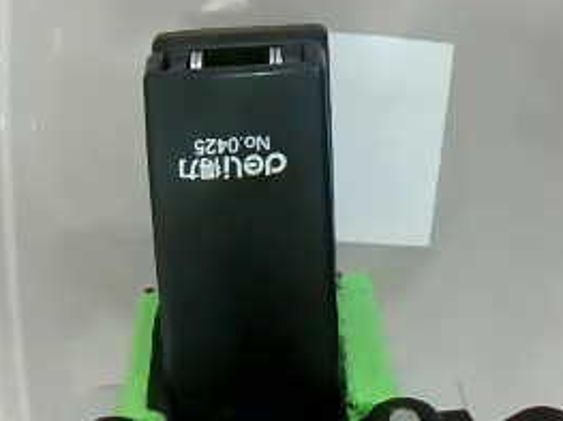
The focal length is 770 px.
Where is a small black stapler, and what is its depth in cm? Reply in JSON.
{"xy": [242, 259], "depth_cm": 11.3}
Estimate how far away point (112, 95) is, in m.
0.172
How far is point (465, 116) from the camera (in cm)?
18.0
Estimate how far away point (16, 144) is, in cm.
17.2
